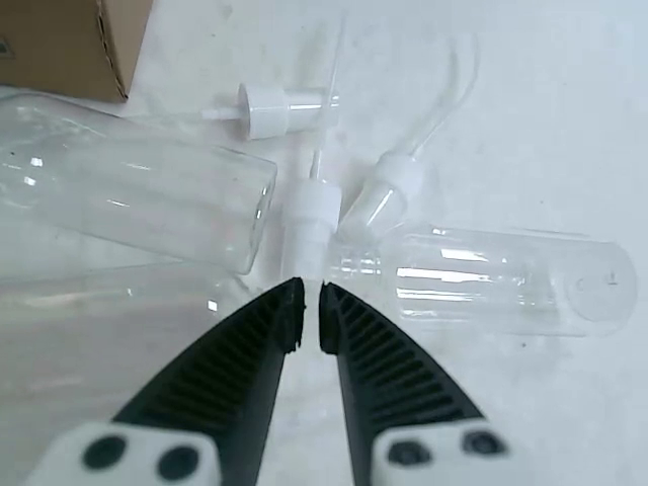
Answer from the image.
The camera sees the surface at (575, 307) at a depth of 21.9 cm.
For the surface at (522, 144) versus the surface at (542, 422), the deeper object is the surface at (522, 144).
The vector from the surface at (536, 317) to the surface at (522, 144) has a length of 10.1 cm.
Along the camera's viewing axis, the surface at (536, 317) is 21.1 cm out.
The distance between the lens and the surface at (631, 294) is 23.2 cm.
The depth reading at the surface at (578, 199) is 24.9 cm.
